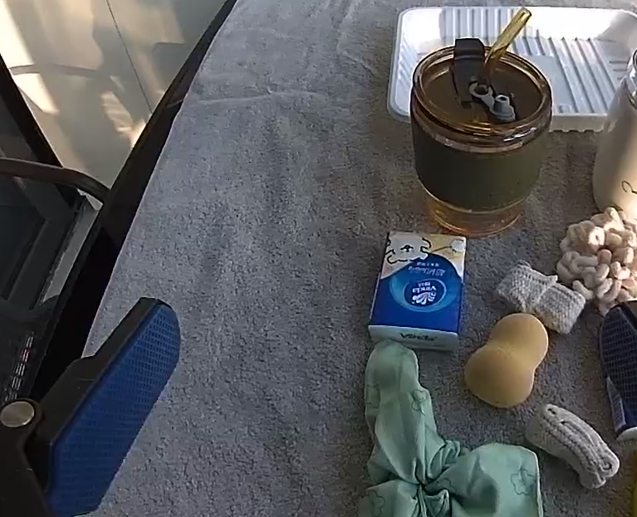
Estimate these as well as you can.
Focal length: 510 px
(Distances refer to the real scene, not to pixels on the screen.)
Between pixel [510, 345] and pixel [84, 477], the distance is 0.238 m.
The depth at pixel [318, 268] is 0.362 m.
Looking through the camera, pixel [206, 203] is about 0.414 m away.
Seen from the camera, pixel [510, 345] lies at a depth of 0.266 m.
